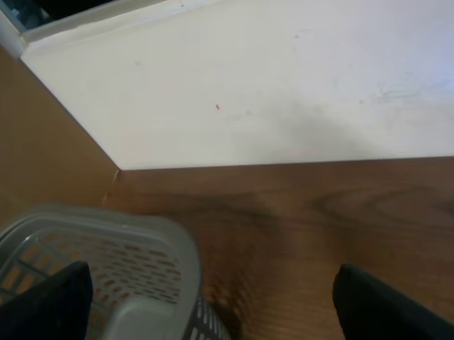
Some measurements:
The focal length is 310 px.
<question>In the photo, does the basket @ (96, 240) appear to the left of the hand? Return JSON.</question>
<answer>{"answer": true}</answer>
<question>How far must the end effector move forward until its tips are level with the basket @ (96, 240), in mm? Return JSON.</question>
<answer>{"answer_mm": 223}</answer>
